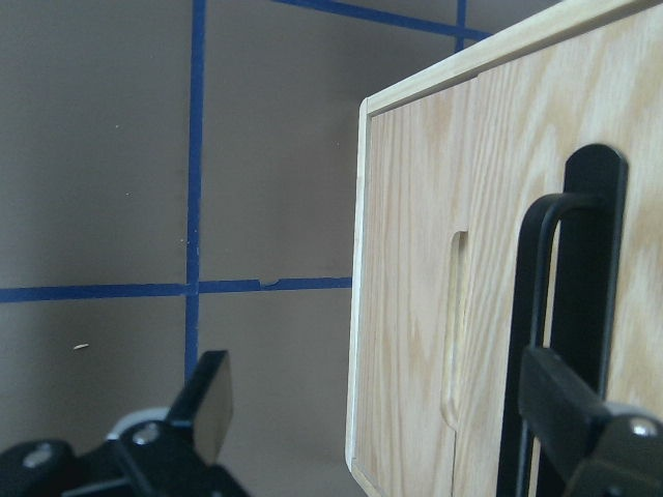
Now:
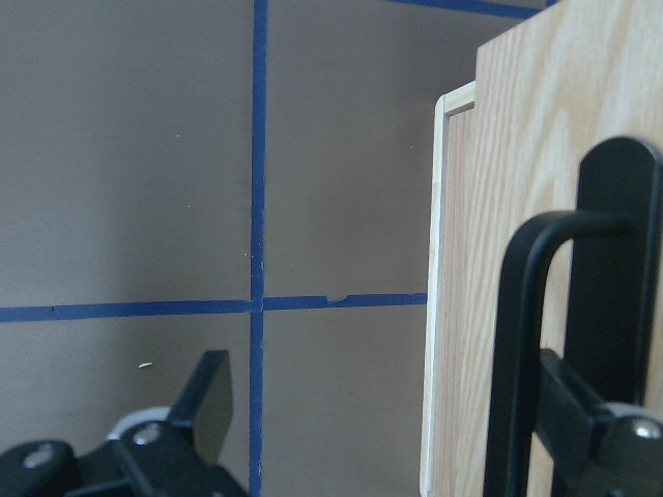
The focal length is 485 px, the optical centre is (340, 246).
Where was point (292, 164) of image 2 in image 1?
[227, 155]
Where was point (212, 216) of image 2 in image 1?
[149, 203]
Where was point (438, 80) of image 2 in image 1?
[362, 83]
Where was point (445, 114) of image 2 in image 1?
[368, 115]
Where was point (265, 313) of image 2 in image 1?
[201, 295]
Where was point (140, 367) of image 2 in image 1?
[75, 348]
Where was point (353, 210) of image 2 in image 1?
[284, 200]
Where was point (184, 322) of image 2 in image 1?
[120, 305]
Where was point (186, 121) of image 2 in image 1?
[124, 111]
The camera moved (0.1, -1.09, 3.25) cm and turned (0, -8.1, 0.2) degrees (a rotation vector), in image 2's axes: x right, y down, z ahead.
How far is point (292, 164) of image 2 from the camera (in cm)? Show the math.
Same point in image 1: (227, 155)
Lens distortion: small
Without the rotation = (227, 155) rotated by (0, 8.1, -0.2) degrees = (297, 157)
Parallax in y = 157 − 164 = -7 px, too small to triangulate
Estimated depth ≈ 36.5 cm
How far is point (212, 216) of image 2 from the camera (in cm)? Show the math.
Same point in image 1: (149, 203)
Lens distortion: small
Without the rotation = (149, 203) rotated by (0, 8.1, -0.2) degrees = (224, 205)
Parallax in x = 224 − 212 = 12 px
Pixels from centre = 224 − 340 = -116 px
Depth = (focal length × move right − pixels from centre × move ahead) / parallax = (485 × 0.1 − (-116) × 3.25) / 12 = (48.5 − (-377)) / 12 = 425.5 / 12 = 35.5 cm
